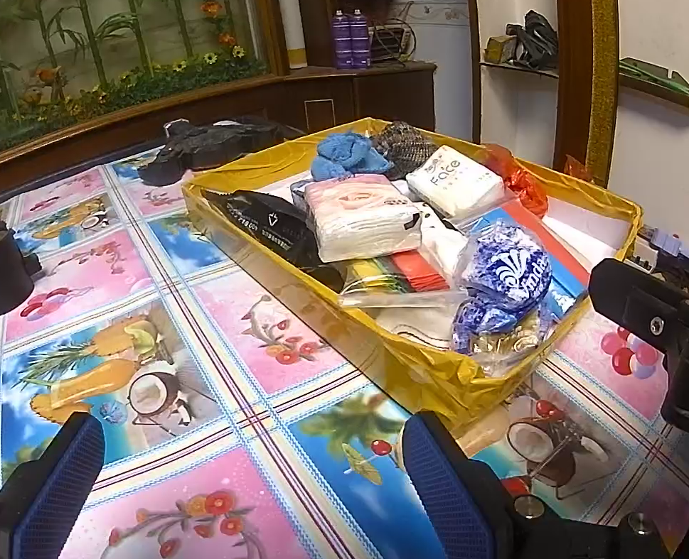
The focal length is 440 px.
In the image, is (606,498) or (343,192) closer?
(606,498)

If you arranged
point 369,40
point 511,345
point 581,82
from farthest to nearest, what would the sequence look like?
point 369,40, point 581,82, point 511,345

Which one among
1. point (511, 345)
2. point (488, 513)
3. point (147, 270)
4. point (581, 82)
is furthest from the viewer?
point (581, 82)

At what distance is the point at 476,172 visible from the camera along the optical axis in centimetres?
30.0

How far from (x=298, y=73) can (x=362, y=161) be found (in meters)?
1.25

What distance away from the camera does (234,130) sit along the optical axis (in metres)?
0.55

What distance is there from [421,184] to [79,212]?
0.38 m

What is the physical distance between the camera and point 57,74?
1013mm

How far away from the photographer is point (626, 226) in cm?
27.4

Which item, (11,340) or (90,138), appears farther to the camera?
(90,138)

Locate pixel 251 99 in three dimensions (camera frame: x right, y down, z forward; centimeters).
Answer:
(-28.6, -60.1, 134.6)

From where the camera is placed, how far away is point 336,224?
217mm

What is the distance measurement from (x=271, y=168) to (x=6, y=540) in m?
0.40

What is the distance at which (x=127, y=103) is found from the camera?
1.18m

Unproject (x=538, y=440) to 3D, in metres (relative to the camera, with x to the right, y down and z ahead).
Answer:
(0.096, 0.073, 0.185)

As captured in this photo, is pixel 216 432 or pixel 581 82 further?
pixel 581 82

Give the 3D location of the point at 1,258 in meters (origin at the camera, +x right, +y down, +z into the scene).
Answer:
(-0.262, -0.020, 0.265)

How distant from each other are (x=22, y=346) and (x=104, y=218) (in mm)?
212

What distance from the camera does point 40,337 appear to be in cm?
25.2

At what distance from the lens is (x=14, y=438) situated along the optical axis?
7.03 inches

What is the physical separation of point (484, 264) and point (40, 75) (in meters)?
1.36

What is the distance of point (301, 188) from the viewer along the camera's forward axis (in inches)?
14.34
